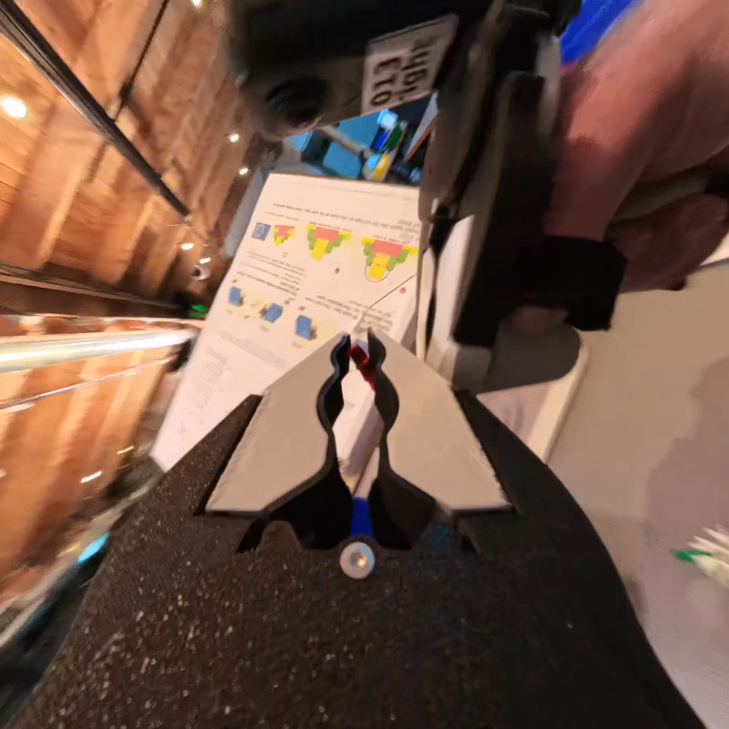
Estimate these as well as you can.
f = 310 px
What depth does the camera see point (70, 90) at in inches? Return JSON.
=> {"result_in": 83.1}
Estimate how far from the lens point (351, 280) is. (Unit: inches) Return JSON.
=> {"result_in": 13.2}
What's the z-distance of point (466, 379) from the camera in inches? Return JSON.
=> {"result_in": 4.3}
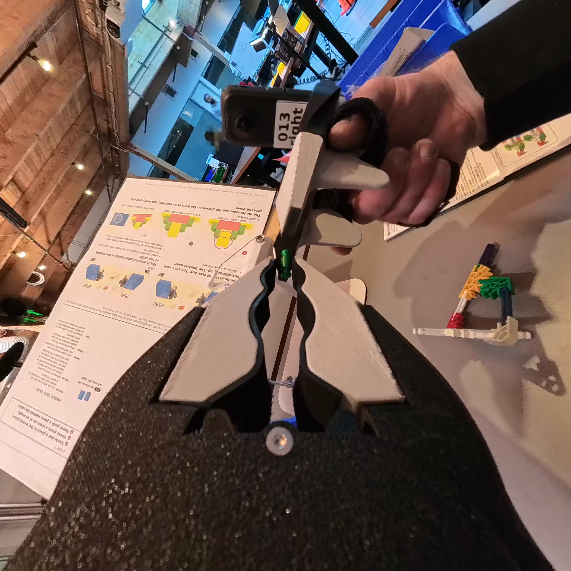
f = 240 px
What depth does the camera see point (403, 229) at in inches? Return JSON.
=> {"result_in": 13.6}
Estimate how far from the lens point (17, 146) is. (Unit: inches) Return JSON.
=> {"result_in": 133.6}
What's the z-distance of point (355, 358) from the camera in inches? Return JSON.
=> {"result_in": 2.9}
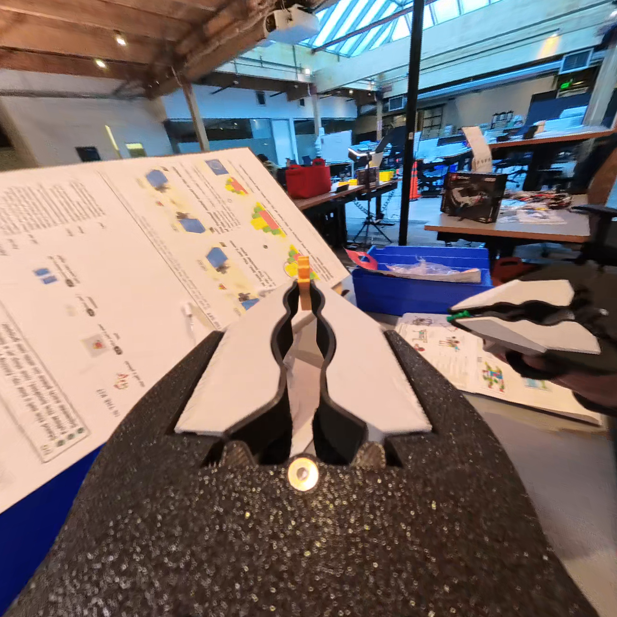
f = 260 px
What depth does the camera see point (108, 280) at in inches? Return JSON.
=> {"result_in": 10.2}
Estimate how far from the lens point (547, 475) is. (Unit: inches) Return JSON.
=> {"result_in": 11.8}
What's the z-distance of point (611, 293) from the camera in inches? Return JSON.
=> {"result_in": 8.3}
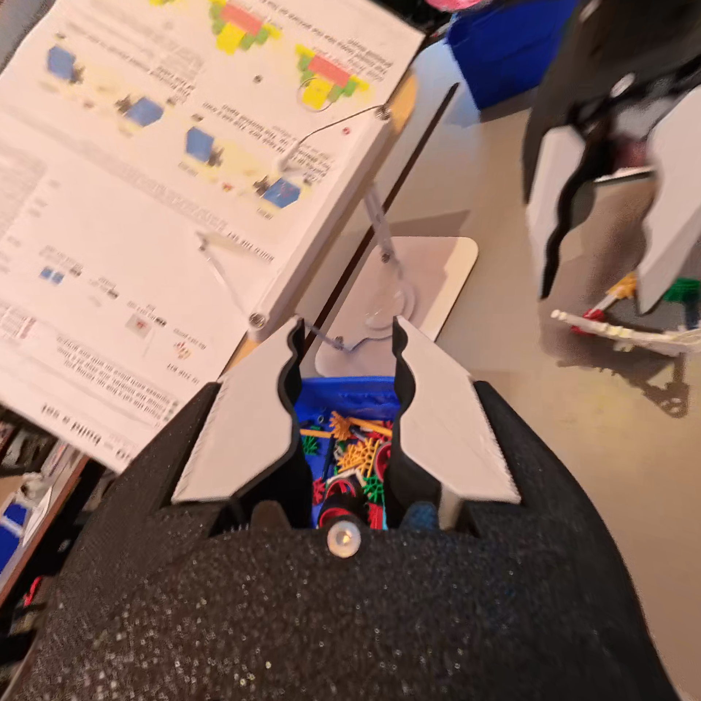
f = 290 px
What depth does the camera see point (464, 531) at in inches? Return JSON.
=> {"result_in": 2.4}
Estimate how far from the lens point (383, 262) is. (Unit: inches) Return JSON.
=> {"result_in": 15.7}
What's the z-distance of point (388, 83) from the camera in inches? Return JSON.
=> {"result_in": 9.8}
